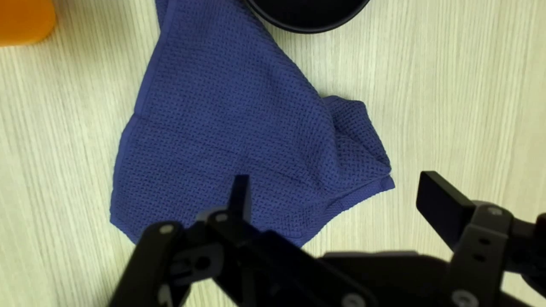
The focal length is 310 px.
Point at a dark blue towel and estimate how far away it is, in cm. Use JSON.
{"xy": [232, 117], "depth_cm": 28.1}
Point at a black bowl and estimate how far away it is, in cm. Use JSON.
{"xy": [302, 16], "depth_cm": 26.6}
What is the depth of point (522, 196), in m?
0.392
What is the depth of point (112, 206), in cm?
28.3
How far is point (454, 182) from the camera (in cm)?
37.3
